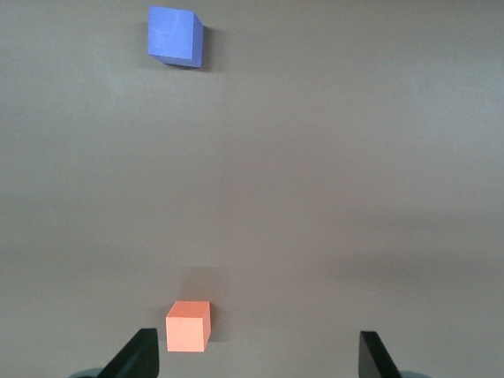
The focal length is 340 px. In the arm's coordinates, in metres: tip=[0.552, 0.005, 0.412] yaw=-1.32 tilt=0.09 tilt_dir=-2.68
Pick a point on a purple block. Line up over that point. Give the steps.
Purple block: pixel (176, 35)
Going straight down, the gripper lands at: (270, 199)
Offset right in the image ≈ -0.121 m
Offset up in the image ≈ 0.235 m
Image right, in the arm's axes = (cos(yaw), sin(yaw)) = (cos(-1.32), sin(-1.32)) = (0.248, -0.969)
Image up, in the arm's axes = (-sin(yaw), cos(yaw)) = (0.969, 0.248)
Move = offset right × image right + offset up × image up = -0.121 × (0.248, -0.969) + 0.235 × (0.969, 0.248) = (0.198, 0.176) m
New position = tip + move = (0.552, 0.005) + (0.198, 0.176) = (0.750, 0.181) m
Distance to move = √(0.198² + 0.176²) = 0.265 m
Lined up to begin with (within 0.02 m)? 0.265 ≥ 0.02, so no
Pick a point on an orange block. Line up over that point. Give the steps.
Orange block: pixel (188, 325)
Going straight down, the gripper lands at: (270, 199)
Offset right in the image ≈ -0.138 m
Offset up in the image ≈ -0.196 m
Image right, in the arm's axes = (cos(yaw), sin(yaw)) = (cos(-1.32), sin(-1.32)) = (0.248, -0.969)
Image up, in the arm's axes = (-sin(yaw), cos(yaw)) = (0.969, 0.248)
Move = offset right × image right + offset up × image up = -0.138 × (0.248, -0.969) + (-0.196) × (0.969, 0.248) = (-0.224, 0.085) m
New position = tip + move = (0.552, 0.005) + (-0.224, 0.085) = (0.328, 0.090) m
Distance to move = √((-0.224)² + 0.085²) = 0.240 m
Lined up to begin with (within 0.02 m)? 0.240 ≥ 0.02, so no
